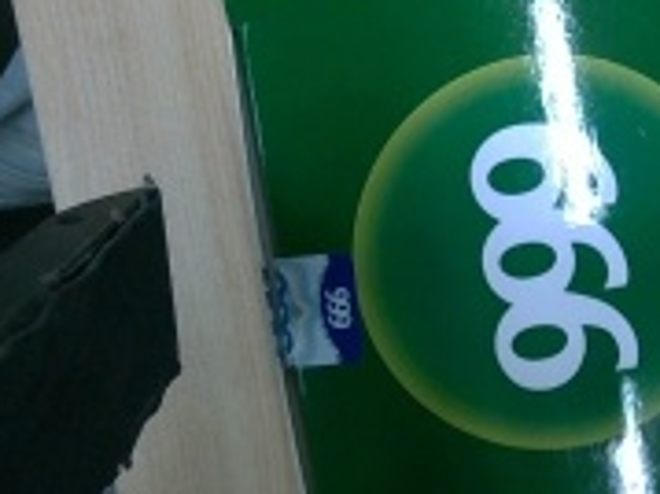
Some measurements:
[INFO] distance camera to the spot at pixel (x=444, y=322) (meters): 0.11
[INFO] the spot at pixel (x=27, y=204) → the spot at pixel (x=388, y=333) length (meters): 0.26
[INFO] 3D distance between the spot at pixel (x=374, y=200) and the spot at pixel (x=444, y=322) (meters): 0.02
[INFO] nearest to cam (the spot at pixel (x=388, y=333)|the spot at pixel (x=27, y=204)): spot at pixel (x=388, y=333)
